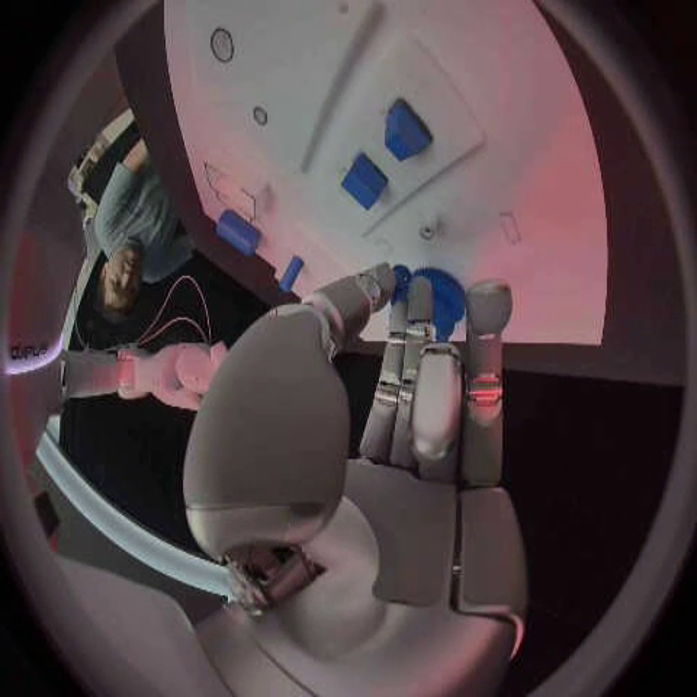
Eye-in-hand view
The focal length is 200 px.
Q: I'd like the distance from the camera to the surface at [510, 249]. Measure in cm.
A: 9.5
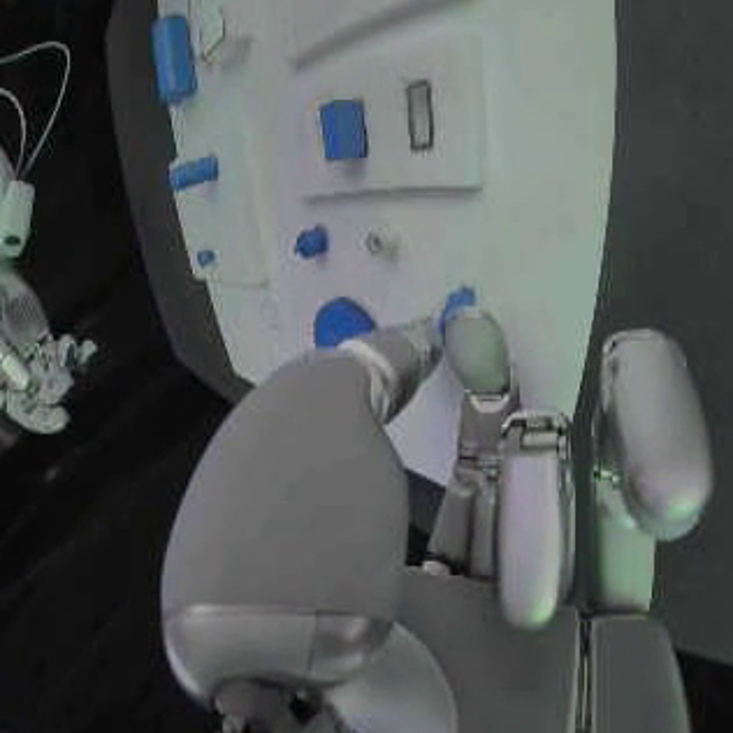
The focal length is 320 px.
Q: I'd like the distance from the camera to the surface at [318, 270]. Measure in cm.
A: 20.3
